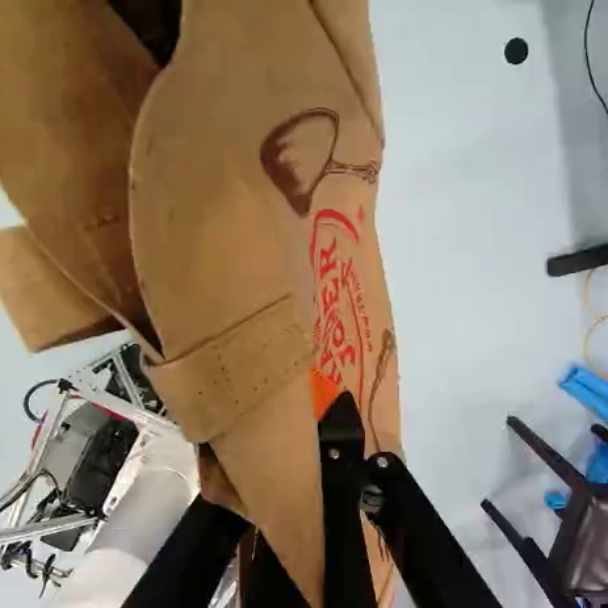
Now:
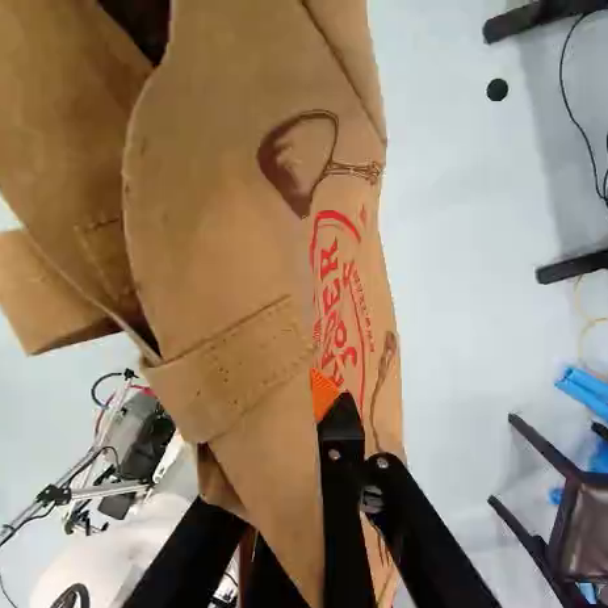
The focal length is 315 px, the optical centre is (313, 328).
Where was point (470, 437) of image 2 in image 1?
[466, 440]
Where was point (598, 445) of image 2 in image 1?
[597, 448]
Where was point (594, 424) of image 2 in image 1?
[594, 426]
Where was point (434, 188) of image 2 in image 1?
[440, 163]
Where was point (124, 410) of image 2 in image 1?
[65, 425]
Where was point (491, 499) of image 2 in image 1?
[485, 502]
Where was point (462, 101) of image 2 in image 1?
[476, 63]
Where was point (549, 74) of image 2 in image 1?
[573, 36]
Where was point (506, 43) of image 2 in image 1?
[528, 0]
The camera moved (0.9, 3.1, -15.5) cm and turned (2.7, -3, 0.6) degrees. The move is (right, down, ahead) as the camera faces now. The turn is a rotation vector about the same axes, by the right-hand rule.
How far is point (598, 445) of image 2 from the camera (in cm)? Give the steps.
Same point in image 1: (597, 448)
Lens distortion: too large to triangulate
Estimated depth ≈ 143.1 cm
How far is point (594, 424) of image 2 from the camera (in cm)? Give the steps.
Same point in image 1: (594, 426)
Lens distortion: small
Corrected for the turn = (594, 426) rotated by (-2.7, 3, -0.6) degrees = (631, 445)
Disparity in x = 631 − 594 = 37 px
Pixels from centre = 631 − 313 = 318 px
Depth = (focal length × move right − pixels from centre × move ahead) / disparity = (315 × 0.9 − 318 × (-15.5)) / 37 = (283.5 − (-4929)) / 37 = 5212.5 / 37 = 140.9 cm
